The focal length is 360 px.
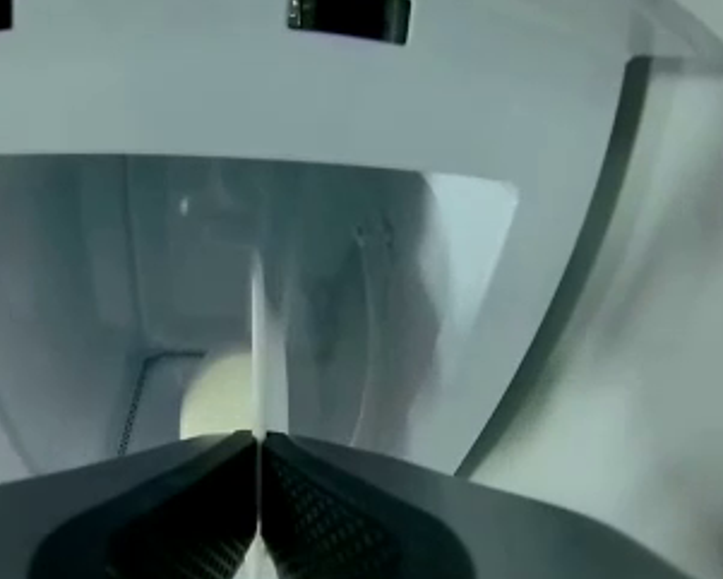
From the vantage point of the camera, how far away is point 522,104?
0.084 metres

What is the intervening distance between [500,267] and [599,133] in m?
0.049

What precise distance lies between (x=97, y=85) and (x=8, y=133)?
24 millimetres

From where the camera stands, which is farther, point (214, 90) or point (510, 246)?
point (510, 246)

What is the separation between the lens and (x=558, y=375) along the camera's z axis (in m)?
0.150

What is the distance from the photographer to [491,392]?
0.141 meters

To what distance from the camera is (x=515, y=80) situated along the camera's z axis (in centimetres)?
8.0

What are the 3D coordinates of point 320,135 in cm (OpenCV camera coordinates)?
(-0.8, -3.3, 7.3)

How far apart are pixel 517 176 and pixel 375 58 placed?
5.0 centimetres

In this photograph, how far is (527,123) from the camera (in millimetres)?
87

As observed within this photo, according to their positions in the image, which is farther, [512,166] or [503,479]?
[503,479]

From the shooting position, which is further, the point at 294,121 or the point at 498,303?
the point at 498,303

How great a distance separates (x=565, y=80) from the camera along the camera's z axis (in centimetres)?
8.3

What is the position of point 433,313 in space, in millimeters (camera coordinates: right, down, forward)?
(28, 9, 142)

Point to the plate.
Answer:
[260,349]

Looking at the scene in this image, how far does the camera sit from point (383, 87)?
7.2 centimetres

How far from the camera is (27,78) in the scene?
4.5 cm
